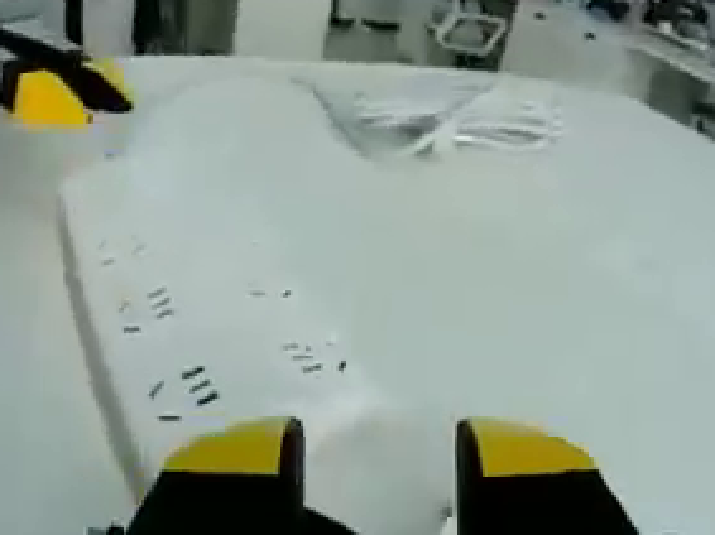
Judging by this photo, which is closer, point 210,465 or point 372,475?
point 210,465

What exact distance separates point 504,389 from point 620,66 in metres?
2.457

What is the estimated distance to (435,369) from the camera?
0.248m

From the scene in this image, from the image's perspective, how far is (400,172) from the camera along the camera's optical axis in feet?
1.388

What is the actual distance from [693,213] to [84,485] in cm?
56.7

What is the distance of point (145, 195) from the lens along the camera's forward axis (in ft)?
1.054

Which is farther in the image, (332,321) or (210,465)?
(332,321)

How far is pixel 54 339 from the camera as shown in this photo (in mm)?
211

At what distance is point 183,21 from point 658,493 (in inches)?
82.69

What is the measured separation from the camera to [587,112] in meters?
0.736

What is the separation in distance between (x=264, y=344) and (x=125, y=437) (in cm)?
8.0

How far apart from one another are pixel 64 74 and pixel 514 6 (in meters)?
3.001

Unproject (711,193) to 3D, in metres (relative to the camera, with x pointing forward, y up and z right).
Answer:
(0.551, 0.079, 0.435)

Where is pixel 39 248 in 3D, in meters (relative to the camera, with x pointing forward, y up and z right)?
(0.256, 0.005, -0.174)

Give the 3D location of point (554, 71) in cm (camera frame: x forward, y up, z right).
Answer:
(244.2, 97.3, 99.8)

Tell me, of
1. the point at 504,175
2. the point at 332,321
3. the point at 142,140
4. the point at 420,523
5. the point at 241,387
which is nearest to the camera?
the point at 420,523

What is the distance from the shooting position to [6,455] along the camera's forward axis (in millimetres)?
159

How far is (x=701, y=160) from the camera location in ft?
2.198

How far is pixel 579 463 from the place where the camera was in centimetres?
9.2

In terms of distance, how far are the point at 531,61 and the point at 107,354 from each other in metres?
2.779

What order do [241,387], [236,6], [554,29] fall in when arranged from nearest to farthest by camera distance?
[241,387] < [236,6] < [554,29]

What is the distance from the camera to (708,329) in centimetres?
31.5

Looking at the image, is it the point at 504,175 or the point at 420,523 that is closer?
the point at 420,523
